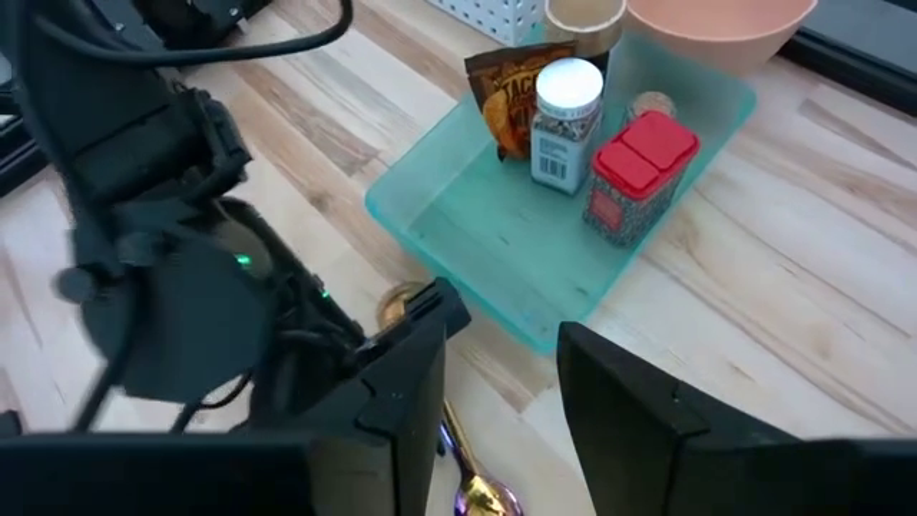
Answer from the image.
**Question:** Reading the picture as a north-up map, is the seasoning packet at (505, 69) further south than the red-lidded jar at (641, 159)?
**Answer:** no

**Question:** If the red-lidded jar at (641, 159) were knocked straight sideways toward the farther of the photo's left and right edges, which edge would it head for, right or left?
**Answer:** left

